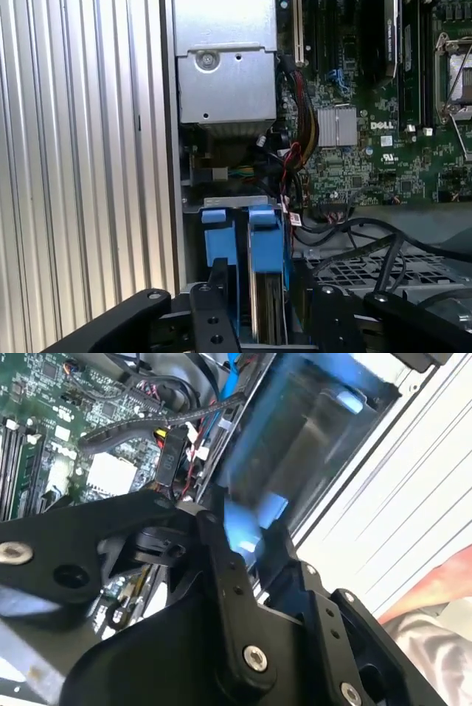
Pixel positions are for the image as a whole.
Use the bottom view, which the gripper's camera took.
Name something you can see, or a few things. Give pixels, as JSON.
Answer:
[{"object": "blue carrier", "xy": [246, 518]}]

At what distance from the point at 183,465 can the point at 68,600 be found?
22.7 cm

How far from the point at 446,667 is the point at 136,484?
70.5 cm

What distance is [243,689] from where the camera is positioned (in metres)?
0.061

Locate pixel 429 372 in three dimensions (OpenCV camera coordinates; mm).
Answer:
(97, -78, 144)

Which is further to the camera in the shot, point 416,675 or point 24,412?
point 24,412

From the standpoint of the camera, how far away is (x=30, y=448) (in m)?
0.296

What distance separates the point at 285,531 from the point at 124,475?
0.768 feet

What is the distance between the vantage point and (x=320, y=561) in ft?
1.346

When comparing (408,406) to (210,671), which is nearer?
(210,671)

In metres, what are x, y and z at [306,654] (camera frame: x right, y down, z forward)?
(0.021, 0.037, 0.084)

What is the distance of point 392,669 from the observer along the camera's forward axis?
0.295 ft

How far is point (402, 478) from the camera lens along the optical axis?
0.345 m

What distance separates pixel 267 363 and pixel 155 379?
153 mm

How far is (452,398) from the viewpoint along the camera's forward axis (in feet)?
0.978

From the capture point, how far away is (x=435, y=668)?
23.97 inches

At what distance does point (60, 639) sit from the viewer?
0.206 feet

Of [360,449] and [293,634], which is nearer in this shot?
[293,634]
